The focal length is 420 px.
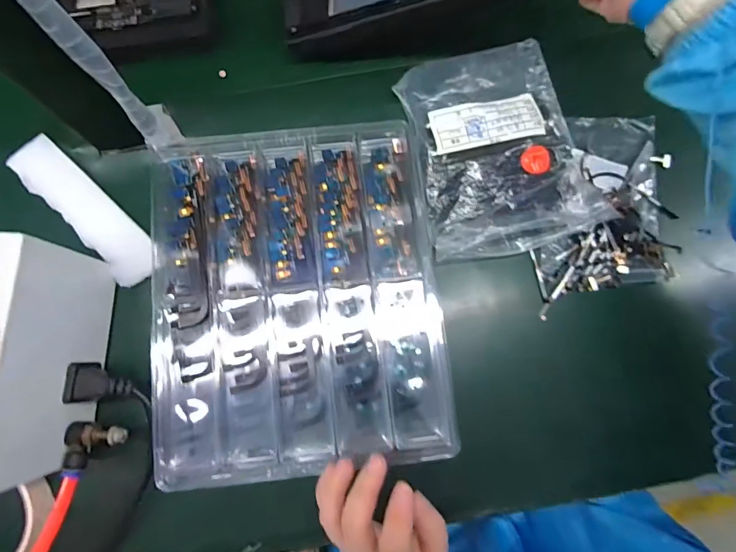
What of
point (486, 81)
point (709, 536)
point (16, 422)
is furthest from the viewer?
point (709, 536)

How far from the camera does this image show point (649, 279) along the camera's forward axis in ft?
1.17

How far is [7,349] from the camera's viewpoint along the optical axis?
24.5cm

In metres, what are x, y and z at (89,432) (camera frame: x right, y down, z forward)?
(-0.202, 0.113, 0.295)

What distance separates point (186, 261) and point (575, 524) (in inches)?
14.74

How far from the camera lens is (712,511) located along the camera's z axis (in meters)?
1.05

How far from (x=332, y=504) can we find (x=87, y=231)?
299 mm

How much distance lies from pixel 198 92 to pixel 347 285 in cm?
23.9

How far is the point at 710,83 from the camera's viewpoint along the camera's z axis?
0.818 ft

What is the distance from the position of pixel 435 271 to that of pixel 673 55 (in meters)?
0.21

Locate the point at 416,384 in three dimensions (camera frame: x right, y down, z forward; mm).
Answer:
(37, 83, 321)

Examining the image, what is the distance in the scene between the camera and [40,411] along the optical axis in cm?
27.3

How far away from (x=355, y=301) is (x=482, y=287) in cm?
10.9

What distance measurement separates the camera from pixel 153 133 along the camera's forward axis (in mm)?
343

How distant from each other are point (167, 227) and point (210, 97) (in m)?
0.14

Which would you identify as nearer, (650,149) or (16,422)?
(16,422)

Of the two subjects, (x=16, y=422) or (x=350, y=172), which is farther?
(x=350, y=172)

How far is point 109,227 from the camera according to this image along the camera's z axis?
0.36 m

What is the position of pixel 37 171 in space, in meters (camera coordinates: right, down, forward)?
(-0.287, -0.091, 0.353)

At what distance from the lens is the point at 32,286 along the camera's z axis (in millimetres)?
262

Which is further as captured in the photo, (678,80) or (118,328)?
(118,328)

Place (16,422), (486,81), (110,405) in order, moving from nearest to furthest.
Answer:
(16,422), (110,405), (486,81)

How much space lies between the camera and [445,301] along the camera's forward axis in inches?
13.95
